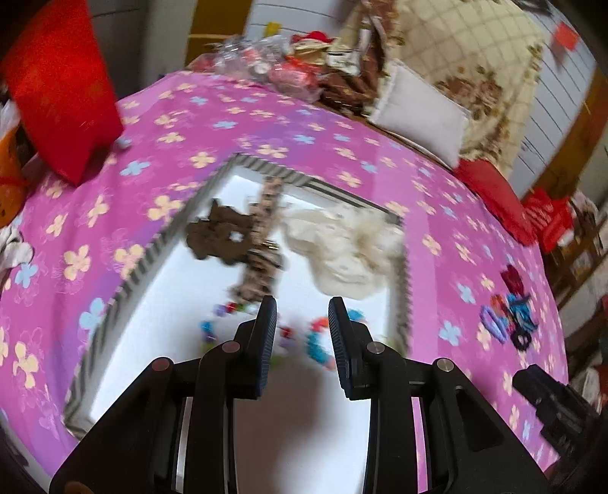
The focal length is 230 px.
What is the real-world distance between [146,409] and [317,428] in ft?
0.47

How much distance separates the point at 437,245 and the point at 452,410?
0.34 meters

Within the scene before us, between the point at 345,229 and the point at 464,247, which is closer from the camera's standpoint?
the point at 345,229

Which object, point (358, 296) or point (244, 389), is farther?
point (358, 296)

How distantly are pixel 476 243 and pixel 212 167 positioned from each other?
50.8cm

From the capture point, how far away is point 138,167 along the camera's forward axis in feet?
0.83

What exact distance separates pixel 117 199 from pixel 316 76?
2.587ft

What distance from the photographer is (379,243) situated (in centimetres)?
22.7

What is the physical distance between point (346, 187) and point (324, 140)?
0.509 ft

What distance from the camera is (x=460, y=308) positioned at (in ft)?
0.86

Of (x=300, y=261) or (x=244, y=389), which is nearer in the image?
(x=244, y=389)

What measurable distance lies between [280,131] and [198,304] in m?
0.36

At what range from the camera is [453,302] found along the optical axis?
266mm

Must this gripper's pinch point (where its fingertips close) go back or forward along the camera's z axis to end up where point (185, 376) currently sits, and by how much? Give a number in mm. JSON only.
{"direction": "back", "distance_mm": 67}

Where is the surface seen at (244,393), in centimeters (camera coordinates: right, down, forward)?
(-1.8, 4.6, 6.2)

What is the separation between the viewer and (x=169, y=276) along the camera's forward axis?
18.1 cm

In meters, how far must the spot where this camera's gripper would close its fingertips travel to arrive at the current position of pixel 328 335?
0.08

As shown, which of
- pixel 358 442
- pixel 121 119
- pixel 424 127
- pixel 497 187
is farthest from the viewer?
pixel 424 127

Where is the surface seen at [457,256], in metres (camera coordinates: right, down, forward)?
(0.268, 0.013, 0.334)

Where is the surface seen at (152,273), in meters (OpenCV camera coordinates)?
(-0.125, 0.021, 0.169)

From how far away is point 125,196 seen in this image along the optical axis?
0.22 m

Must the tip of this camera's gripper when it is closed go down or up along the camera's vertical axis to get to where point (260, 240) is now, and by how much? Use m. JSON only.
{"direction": "up", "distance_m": 0.042}

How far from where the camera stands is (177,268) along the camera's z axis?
188 millimetres

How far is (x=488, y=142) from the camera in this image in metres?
0.72

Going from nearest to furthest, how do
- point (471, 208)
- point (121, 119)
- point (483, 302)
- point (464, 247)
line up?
1. point (121, 119)
2. point (483, 302)
3. point (464, 247)
4. point (471, 208)

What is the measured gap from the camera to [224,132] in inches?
14.15

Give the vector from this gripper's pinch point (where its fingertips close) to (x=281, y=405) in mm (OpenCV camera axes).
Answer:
(-14, 83, 16)
